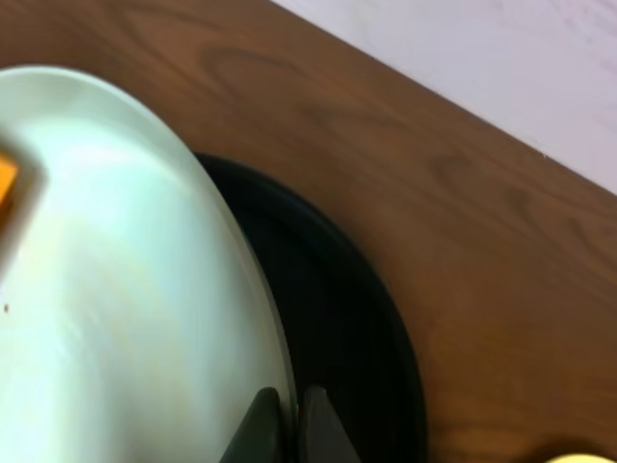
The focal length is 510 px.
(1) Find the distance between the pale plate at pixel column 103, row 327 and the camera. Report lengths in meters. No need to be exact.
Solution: The camera sees the pale plate at pixel column 103, row 327 at a depth of 0.13 m.
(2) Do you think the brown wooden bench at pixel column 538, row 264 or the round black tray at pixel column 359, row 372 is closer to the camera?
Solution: Of the brown wooden bench at pixel column 538, row 264 and the round black tray at pixel column 359, row 372, the lower depth value goes to the round black tray.
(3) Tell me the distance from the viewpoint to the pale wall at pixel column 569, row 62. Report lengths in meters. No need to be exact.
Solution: The estimated depth of the pale wall at pixel column 569, row 62 from the camera is 0.47 m.
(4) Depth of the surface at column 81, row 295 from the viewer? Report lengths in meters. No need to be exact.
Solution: The distance between the lens and the surface at column 81, row 295 is 0.14 m.
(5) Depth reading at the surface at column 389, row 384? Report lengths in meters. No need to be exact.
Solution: The distance between the lens and the surface at column 389, row 384 is 0.38 m.
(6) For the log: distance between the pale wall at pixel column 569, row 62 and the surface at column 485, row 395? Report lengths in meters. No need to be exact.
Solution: The segment joining the pale wall at pixel column 569, row 62 and the surface at column 485, row 395 has a length of 0.31 m.
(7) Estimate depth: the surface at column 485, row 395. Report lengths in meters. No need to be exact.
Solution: The surface at column 485, row 395 has a depth from the camera of 0.41 m.
